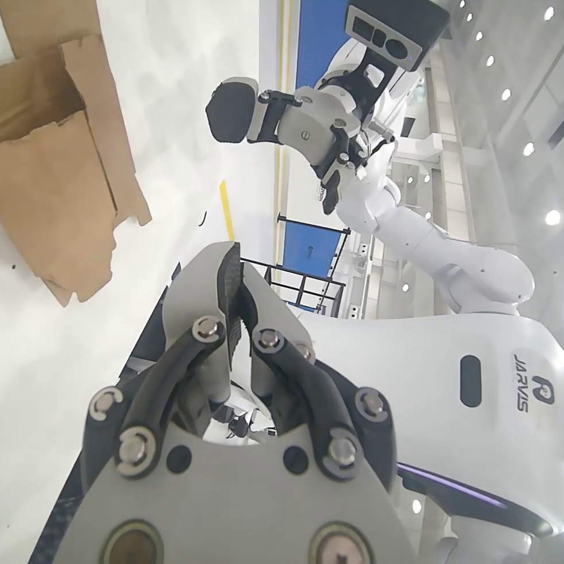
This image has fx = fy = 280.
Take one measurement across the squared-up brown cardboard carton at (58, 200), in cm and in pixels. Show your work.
True size ~ 17.0 cm
Edges: (17, 60), (87, 298)
Size in pixels = sqrt((87 - 17)**2 + (298 - 60)**2) = 248 px
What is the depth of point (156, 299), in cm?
40.7
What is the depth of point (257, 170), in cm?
274.8
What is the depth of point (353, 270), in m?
5.304
